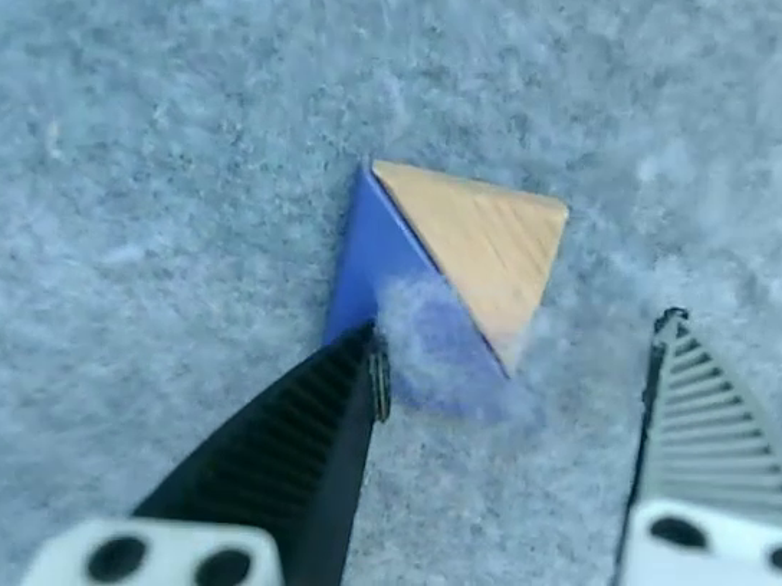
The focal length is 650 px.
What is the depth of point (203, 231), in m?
0.121
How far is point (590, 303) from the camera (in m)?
0.125
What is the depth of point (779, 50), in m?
0.108
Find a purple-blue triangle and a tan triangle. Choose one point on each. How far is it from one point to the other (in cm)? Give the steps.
Purple-blue triangle: at (383, 252), depth ≈ 11.5 cm
Tan triangle: at (490, 237), depth ≈ 11.3 cm
Offset in the image plane ≈ 1.9 cm
Depth offset = 11.5 - 11.3 = 0.2 cm
Total distance = √(offset in the image plane² + depth offset²) = √(1.9² + 0.2²) = 1.9 cm
